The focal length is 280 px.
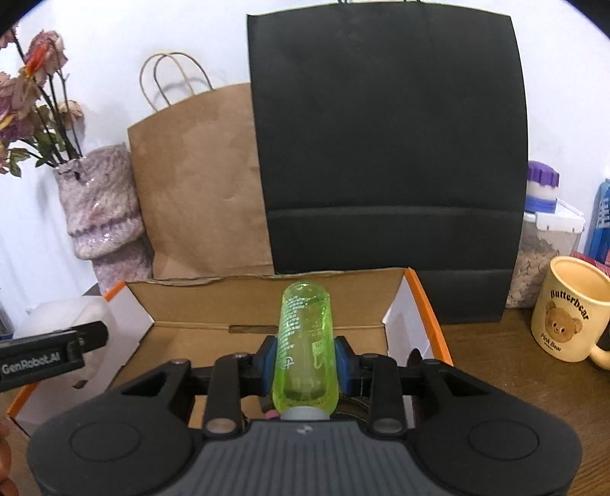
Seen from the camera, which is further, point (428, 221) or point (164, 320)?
point (164, 320)

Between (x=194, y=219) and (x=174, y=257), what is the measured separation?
8.0 centimetres

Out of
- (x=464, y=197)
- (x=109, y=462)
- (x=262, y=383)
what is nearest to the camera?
(x=109, y=462)

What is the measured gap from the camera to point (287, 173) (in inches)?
9.50

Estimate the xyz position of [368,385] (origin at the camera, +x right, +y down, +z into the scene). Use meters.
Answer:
(0.022, 0.038, 0.093)

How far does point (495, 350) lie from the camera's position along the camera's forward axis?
23.2 cm

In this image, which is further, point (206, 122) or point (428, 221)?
point (206, 122)

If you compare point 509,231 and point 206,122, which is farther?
point 206,122

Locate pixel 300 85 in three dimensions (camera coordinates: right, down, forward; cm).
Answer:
(-0.4, -16.2, 20.2)

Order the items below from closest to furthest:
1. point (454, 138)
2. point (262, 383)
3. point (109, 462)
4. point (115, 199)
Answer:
point (109, 462) → point (262, 383) → point (454, 138) → point (115, 199)

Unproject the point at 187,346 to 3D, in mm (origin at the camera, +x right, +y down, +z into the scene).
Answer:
(-132, 78, 292)

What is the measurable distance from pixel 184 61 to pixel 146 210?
0.224 meters

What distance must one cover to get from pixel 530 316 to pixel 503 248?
0.112m

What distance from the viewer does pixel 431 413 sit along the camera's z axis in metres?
0.067

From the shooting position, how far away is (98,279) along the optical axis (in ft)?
1.176

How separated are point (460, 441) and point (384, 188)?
0.719 feet

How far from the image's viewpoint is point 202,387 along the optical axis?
0.289 feet

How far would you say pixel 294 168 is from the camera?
23.8cm

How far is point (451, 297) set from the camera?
0.869ft

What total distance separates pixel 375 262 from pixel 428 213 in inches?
2.72

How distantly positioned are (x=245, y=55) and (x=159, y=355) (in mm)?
378

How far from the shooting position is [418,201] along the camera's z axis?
230 millimetres

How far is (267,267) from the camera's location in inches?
13.00
